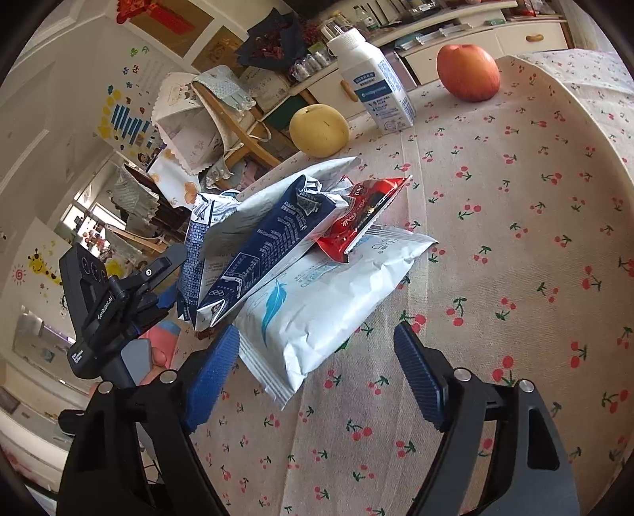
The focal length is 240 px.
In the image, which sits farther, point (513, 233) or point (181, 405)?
point (513, 233)

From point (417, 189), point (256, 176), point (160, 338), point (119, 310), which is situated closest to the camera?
point (119, 310)

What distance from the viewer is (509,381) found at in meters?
0.08

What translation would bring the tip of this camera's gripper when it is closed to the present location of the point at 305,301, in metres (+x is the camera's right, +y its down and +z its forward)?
(-0.009, -0.015, 0.007)

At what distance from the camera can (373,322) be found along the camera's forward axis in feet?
0.51

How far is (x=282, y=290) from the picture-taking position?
156 millimetres

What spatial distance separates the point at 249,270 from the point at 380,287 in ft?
0.28

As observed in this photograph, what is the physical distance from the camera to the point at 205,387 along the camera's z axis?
7.3 cm

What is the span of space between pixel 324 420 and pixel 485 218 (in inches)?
6.83

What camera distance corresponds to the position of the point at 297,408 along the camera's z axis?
0.16 metres

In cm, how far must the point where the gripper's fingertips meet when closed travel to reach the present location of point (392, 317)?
5.1

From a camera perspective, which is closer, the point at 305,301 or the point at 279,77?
the point at 305,301

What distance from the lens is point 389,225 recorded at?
191 mm

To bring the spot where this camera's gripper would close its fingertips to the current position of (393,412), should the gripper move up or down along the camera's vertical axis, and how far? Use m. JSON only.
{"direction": "down", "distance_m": 0.049}

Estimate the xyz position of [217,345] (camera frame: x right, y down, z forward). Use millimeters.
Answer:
(-42, 35, 92)

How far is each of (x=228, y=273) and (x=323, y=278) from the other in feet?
0.22

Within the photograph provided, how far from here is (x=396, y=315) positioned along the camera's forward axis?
14.8 centimetres

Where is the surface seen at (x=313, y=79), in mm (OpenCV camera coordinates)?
(-30, -971, 1030)

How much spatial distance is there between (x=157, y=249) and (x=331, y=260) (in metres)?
1.95

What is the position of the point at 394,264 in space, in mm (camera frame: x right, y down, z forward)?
(44, 1, 139)

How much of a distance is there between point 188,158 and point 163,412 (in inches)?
59.69

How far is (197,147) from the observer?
1241 mm

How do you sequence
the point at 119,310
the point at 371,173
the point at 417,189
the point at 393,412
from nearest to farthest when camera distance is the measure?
the point at 393,412
the point at 119,310
the point at 417,189
the point at 371,173

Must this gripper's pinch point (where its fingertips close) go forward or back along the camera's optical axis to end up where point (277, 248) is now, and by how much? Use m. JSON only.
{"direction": "forward", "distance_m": 0.021}

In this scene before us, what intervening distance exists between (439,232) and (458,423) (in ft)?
0.45

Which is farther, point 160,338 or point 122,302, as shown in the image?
point 160,338

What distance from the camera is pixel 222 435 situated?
0.18 meters
